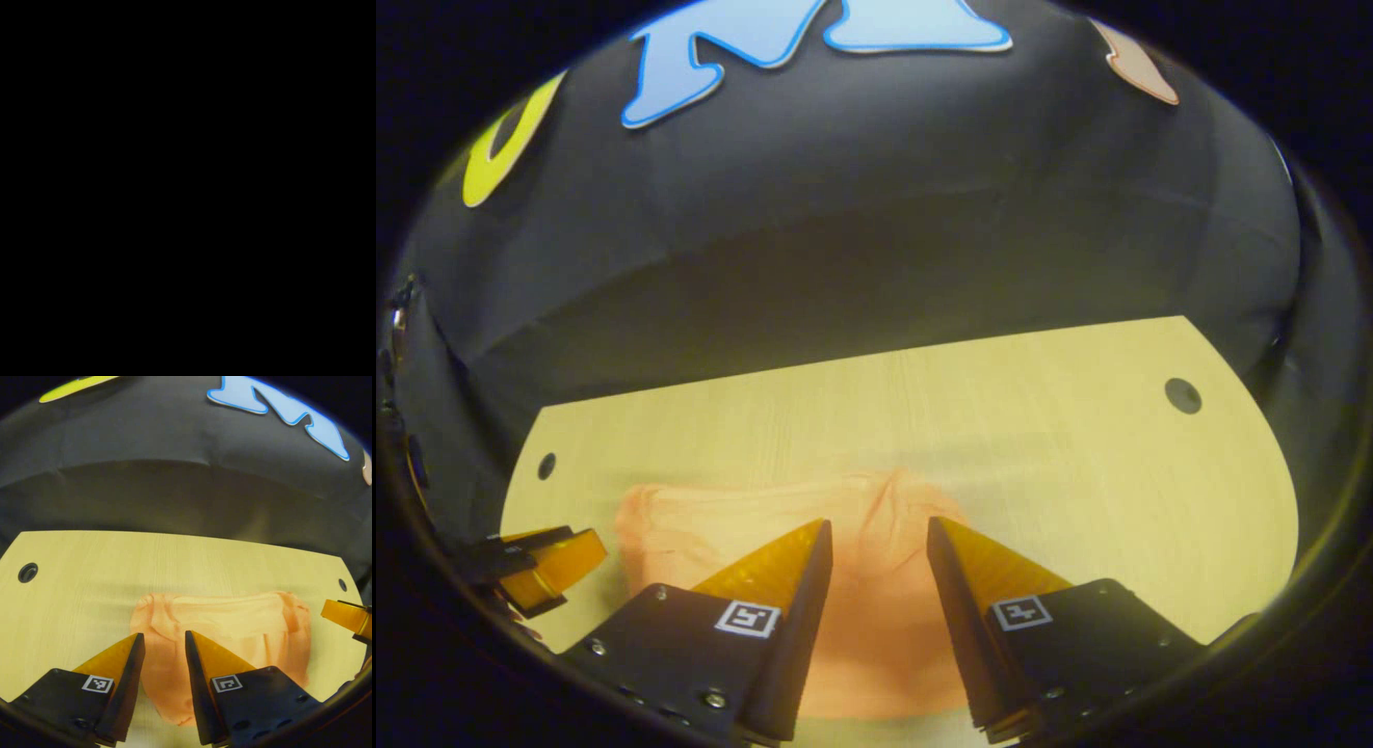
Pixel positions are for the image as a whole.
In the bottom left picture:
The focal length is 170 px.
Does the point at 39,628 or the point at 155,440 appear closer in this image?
the point at 39,628

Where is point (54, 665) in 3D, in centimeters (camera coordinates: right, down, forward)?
(-18.1, 17.1, 13.3)

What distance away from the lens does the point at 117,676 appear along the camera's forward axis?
0.065 metres

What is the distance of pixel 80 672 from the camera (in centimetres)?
6.0

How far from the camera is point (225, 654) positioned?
0.100 meters

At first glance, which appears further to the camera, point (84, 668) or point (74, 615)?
point (74, 615)

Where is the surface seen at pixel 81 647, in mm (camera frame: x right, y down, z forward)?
(-141, 137, 167)

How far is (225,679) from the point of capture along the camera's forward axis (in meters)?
0.063

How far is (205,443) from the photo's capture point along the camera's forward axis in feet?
0.697

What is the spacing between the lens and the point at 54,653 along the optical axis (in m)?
0.146

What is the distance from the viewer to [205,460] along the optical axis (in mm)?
242

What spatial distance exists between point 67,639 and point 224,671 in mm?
220

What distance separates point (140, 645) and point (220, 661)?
0.214 feet

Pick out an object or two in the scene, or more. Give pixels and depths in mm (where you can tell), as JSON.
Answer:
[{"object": "orange shirt", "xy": [227, 628], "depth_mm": 230}, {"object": "light wooden table", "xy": [67, 602]}]

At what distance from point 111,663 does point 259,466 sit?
0.377 m

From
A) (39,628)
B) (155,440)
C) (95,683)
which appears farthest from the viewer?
(155,440)

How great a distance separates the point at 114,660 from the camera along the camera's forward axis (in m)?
0.083

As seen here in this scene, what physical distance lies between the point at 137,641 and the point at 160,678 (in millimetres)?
106
